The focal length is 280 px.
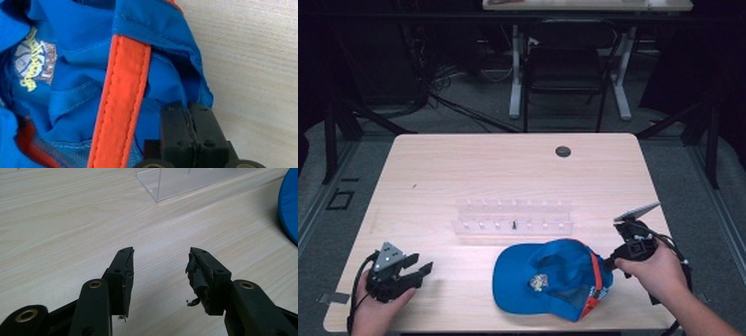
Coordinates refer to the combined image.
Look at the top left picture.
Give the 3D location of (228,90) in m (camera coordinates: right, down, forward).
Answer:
(0.047, 0.004, 0.166)

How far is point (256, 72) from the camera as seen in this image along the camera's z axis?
0.159 metres

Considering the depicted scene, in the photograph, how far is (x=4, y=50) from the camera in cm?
21.5

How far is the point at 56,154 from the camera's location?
193 mm

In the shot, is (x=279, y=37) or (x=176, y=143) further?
(x=279, y=37)

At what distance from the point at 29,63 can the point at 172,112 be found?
6.09 inches

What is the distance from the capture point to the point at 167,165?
74 mm

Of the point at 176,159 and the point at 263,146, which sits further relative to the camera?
the point at 263,146

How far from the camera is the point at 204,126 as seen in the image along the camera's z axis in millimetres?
92

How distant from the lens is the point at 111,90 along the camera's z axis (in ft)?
0.326

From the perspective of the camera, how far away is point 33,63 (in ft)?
0.725

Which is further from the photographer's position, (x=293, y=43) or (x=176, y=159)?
(x=293, y=43)

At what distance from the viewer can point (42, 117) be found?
0.697ft

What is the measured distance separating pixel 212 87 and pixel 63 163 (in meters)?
0.113

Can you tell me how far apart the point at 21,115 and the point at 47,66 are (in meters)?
0.044

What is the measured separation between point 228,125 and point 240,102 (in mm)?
16

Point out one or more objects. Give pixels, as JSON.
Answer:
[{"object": "orange strip", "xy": [120, 93]}]

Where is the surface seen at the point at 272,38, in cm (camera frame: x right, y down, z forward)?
(6.8, -2.5, 15.5)
